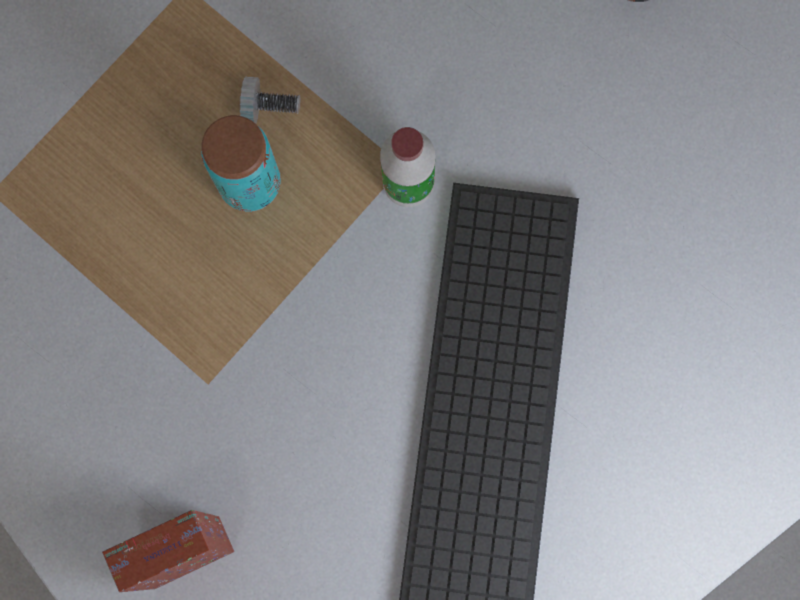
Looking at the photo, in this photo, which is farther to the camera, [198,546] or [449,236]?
[449,236]

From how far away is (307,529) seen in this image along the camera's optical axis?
1.398 meters

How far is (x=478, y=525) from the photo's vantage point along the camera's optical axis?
4.527ft

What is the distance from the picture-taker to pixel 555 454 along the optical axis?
1.408 meters

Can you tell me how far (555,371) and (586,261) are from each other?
0.121m

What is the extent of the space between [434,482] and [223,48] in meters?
0.507

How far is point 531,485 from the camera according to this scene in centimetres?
138.6

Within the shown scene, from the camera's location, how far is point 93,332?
1438 millimetres

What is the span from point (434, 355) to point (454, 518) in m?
0.163

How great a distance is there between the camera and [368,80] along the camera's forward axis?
1483mm

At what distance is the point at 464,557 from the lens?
4.509 feet

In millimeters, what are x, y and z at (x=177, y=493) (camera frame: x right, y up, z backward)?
(-222, -193, -1407)

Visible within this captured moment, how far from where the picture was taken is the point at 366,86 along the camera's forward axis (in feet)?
4.862

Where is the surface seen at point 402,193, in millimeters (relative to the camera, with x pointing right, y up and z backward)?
(2, 106, -1405)

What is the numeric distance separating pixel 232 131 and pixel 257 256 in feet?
0.529

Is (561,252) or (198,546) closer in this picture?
(198,546)
